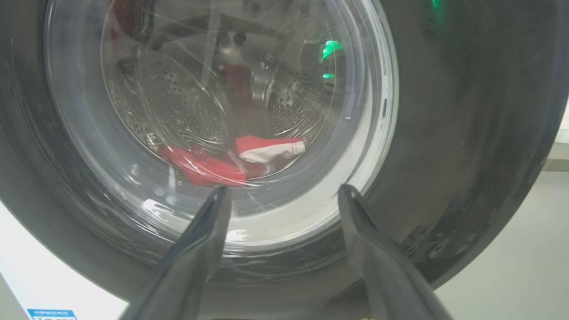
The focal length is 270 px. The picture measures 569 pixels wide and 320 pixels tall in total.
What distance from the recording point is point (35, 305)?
384 millimetres

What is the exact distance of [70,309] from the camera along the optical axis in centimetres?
39.5

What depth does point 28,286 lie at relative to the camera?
36.5cm

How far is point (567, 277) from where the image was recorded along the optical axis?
73.6 cm

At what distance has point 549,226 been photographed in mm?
954

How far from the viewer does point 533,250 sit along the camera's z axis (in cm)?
83.6

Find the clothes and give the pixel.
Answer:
[217, 164]

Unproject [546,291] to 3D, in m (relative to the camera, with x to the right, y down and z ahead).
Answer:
(0.711, 0.357, 0.684)

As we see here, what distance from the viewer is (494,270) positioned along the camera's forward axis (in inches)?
29.47

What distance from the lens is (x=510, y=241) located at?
0.87 metres
